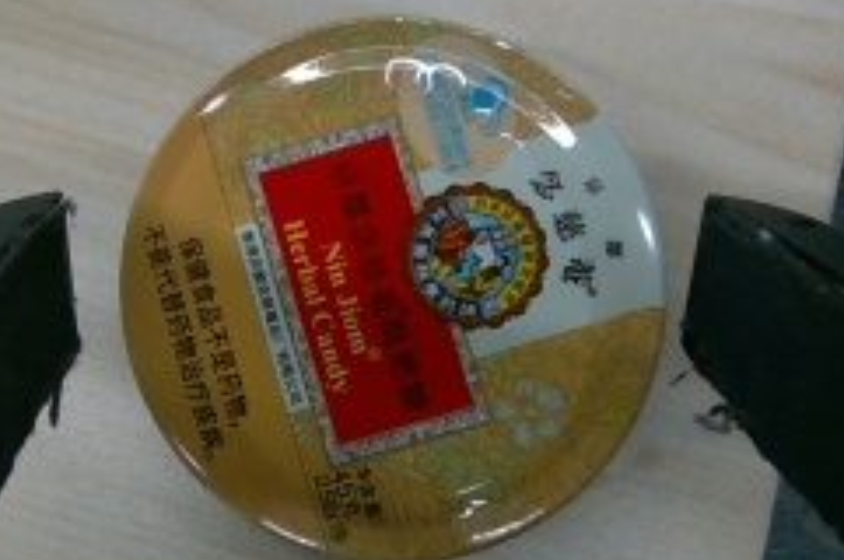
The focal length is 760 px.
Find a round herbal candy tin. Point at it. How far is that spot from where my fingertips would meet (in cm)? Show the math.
Where the fingertips would meet: pixel (374, 229), depth ≈ 11.2 cm
Round herbal candy tin: pixel (393, 316), depth ≈ 9.7 cm
Ahead = object depth − fingertip depth = 9.7 − 11.2 = -1.5 cm
Right of the fingertips ≈ 0.1 cm
Down from the fingertips ≈ 1.0 cm
Distance = √(ahead² + right² + down²) = √((-1.5)² + 0.1² + 1.0²) = 1.8 cm
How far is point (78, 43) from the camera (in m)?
0.127
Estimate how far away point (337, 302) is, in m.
0.097
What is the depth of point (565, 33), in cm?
12.3
